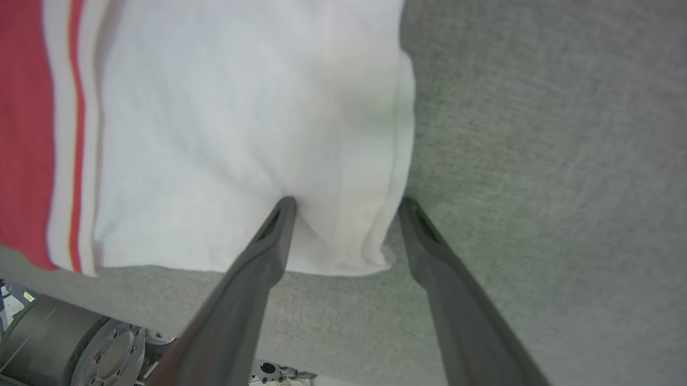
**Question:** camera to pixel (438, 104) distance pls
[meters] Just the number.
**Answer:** 0.082

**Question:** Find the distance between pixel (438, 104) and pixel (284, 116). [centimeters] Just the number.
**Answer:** 5.1

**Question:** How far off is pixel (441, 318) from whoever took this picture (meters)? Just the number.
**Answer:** 0.067

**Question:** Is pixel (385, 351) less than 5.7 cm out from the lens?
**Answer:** no

